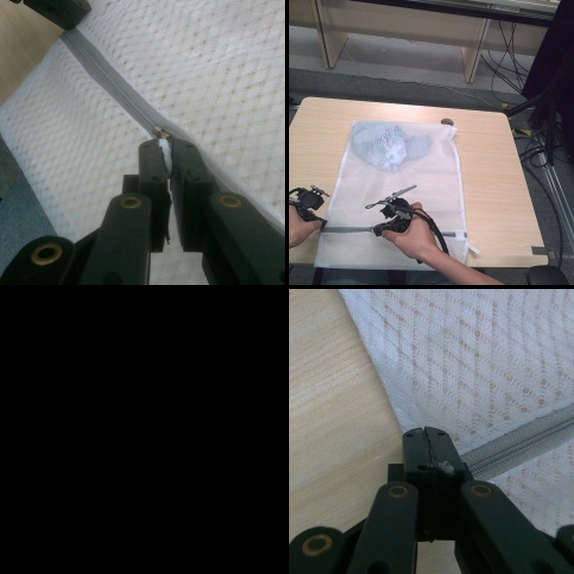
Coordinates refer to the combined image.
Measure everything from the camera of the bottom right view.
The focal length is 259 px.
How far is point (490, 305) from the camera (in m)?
0.119
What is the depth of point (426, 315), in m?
0.116
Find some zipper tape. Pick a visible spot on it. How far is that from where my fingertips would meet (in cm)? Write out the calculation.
Where the fingertips would meet: pixel (424, 448), depth ≈ 11.4 cm
Zipper tape: pixel (555, 424), depth ≈ 12.0 cm
Ahead = object depth - fingertip depth = 12.0 - 11.4 = 0.6 cm
Right of the fingertips ≈ 6.2 cm
Down from the fingertips ≈ -1.1 cm
Distance = √(ahead² + right² + down²) = √(0.6² + 6.2² + (-1.1)²) = 6.3 cm
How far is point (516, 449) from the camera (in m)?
0.118
